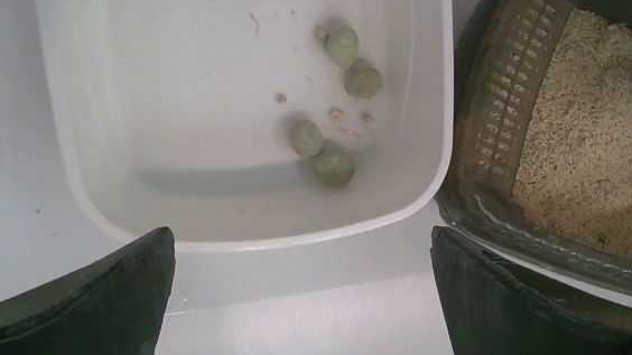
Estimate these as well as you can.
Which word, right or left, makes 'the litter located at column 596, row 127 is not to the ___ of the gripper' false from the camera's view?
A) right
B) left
A)
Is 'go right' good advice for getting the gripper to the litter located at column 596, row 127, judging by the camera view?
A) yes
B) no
A)
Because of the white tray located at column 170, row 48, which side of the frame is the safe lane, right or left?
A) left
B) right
B)
